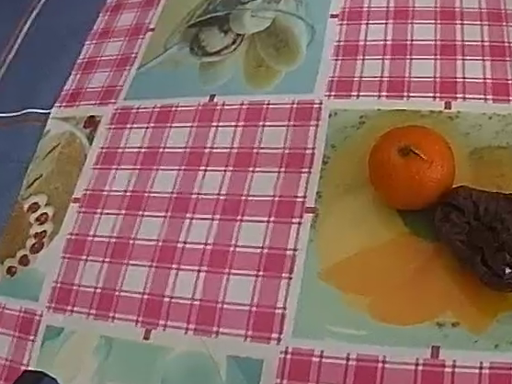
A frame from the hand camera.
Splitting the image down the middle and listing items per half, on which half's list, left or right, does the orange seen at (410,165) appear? Right.
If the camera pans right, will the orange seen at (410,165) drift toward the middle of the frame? Yes.
